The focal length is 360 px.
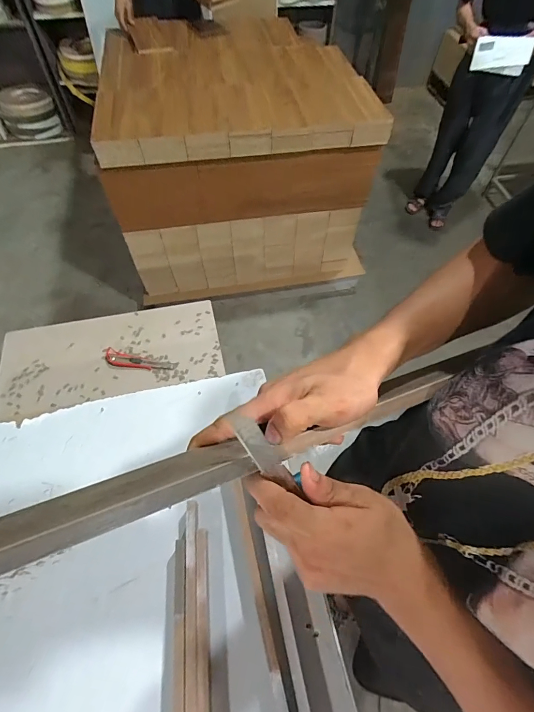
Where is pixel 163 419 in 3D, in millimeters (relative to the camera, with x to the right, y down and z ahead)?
(-225, 139, 787)

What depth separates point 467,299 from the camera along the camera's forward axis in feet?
1.168

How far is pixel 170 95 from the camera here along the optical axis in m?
1.198

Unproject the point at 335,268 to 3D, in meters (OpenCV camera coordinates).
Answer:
(0.365, -0.465, 1.911)

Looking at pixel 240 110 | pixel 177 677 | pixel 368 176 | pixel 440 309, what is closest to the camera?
pixel 440 309

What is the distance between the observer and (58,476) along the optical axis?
702 mm

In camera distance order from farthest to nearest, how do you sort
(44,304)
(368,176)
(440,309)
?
(44,304), (368,176), (440,309)

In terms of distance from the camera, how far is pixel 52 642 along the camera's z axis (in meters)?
0.556

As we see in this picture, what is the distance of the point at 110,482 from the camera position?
0.258 m

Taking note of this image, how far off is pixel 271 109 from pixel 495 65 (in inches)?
41.52

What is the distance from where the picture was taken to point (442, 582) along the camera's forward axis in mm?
286

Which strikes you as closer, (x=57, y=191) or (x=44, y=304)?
(x=44, y=304)

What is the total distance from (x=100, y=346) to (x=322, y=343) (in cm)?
115.2

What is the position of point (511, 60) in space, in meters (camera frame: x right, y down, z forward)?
(1.036, -1.252, 1.530)

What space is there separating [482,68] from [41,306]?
7.533 feet

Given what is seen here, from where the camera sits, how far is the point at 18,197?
75.51 inches

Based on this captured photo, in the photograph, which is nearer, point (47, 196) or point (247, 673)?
point (247, 673)

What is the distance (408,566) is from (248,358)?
1473 mm

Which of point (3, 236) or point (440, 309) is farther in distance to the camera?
point (3, 236)

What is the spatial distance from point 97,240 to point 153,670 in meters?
2.157

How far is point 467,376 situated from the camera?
0.970 feet

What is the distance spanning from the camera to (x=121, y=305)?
76.43 inches

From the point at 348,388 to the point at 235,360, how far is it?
144.0cm
